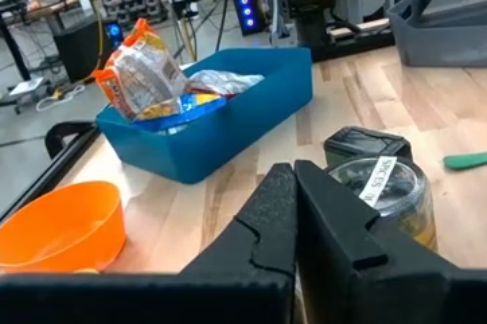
Give the two-axis move, ignoring depth, that centers the gripper on the orange bowl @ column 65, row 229. (in metres) Answer: 0.198 to the left, then 0.213 down
What is the remaining forward travel for the fingers to reach the blue bin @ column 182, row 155? (in metres) Leave out the unit. Answer: 0.321
Estimate the left/right move needed to align the gripper with the blue bin. (in metres) Answer: 0.083 to the left
The orange bowl: how far in front of the fingers, along the direction the hand points? (in metres) Leave out the unit. Answer: 0.271
